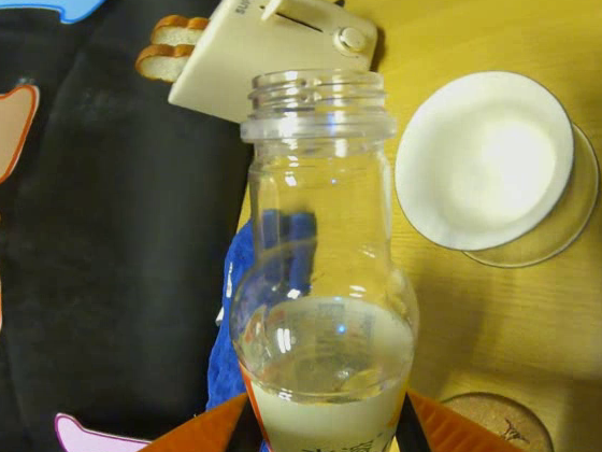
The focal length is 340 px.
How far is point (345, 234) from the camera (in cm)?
8.4
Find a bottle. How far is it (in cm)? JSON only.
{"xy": [323, 293], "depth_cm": 8.6}
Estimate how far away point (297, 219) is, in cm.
8.2
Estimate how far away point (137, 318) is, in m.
0.393
